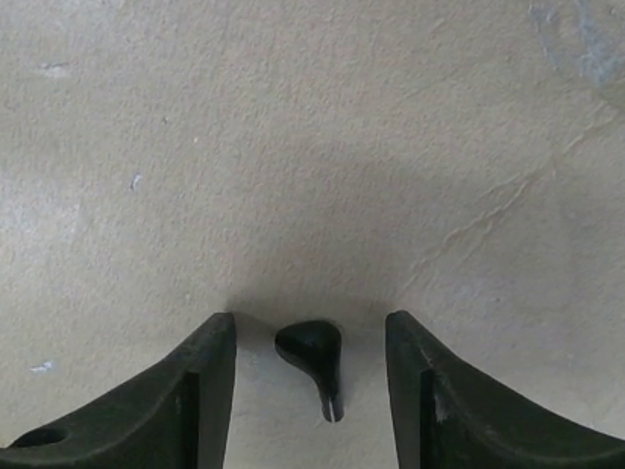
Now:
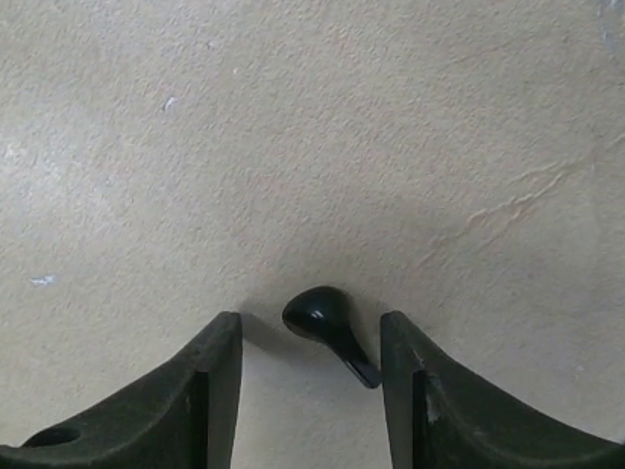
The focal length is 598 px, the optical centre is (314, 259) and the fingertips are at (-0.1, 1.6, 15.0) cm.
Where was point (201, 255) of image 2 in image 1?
[193, 317]
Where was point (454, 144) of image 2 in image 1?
[419, 173]
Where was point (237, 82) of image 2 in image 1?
[199, 150]
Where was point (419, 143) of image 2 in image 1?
[386, 178]
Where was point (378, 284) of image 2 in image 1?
[367, 314]
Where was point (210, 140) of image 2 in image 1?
[182, 209]
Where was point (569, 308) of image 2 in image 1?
[552, 304]
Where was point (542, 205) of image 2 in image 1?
[512, 215]
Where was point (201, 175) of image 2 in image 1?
[179, 243]
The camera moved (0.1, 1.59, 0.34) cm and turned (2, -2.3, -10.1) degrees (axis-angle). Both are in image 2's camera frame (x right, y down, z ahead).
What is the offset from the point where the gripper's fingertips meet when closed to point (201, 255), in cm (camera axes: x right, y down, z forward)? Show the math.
Same point in image 1: (193, 317)
Lens distortion: small
With the camera's turn undone = (193, 317) rotated by (-2, 2.3, 10.1) degrees = (207, 318)
Disparity in y = 318 − 255 = 63 px
Pixels from centre = 318 − 259 = 59 px
Depth = (focal length × move down − pixels from centre × move ahead) ÷ disparity = (598 × 1.59 − 59 × 0.34) ÷ 63 = (950.82 − 20.06) ÷ 63 = 930.76 ÷ 63 = 14.8 cm
Right of the camera = (x − centre x) × depth ÷ focal length = (201 − 314) × 14.8 ÷ 598 = -2.8 cm
Down from the camera = (y − centre y) × depth ÷ focal length = (255 − 259) × 14.8 ÷ 598 = -0.1 cm
Offset = (right, down, depth) − fingertips = (-2.8, -0.1, 14.8) − (-0.1, 1.6, 15.0) = (-2.7, -1.7, -0.2) cm
Would the fingertips close on that exact spot? maybe
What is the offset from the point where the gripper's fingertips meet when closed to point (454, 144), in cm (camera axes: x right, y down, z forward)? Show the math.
Same point in image 1: (419, 173)
Lens distortion: small
With the camera's turn undone = (419, 173) rotated by (-2, 2.3, 10.1) degrees = (455, 215)
Disparity in y = 215 − 144 = 71 px
Pixels from centre = 215 − 259 = -44 px
Depth = (focal length × move down − pixels from centre × move ahead) ÷ disparity = (598 × 1.59 − (-44) × 0.34) ÷ 71 = (950.82 − (-14.96)) ÷ 71 = 965.78 ÷ 71 = 13.6 cm
Right of the camera = (x − centre x) × depth ÷ focal length = (454 − 314) × 13.6 ÷ 598 = 3.2 cm
Down from the camera = (y − centre y) × depth ÷ focal length = (144 − 259) × 13.6 ÷ 598 = -2.6 cm
Offset = (right, down, depth) − fingertips = (3.2, -2.6, 13.6) − (-0.1, 1.6, 15.0) = (3.3, -4.2, -1.4) cm
Would the fingertips close on that exact spot? no
